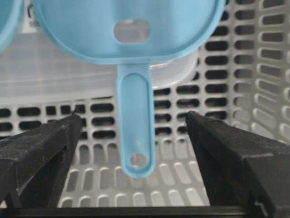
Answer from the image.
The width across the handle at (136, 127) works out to 1.0 in.
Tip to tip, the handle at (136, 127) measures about 3.2 in.
